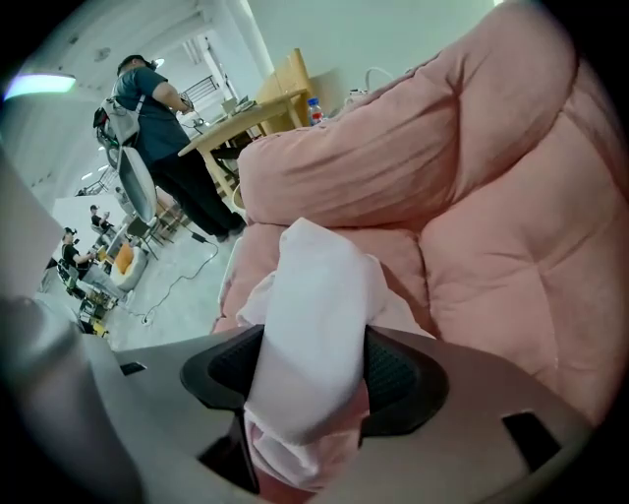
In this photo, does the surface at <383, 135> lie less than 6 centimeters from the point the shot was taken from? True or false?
false

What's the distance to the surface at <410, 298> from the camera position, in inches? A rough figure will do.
7 inches

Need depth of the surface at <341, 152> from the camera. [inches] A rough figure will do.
7 inches

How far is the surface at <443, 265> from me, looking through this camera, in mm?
162 millimeters

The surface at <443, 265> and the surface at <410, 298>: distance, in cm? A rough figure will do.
7 centimeters

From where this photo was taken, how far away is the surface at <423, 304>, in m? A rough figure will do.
0.18 meters

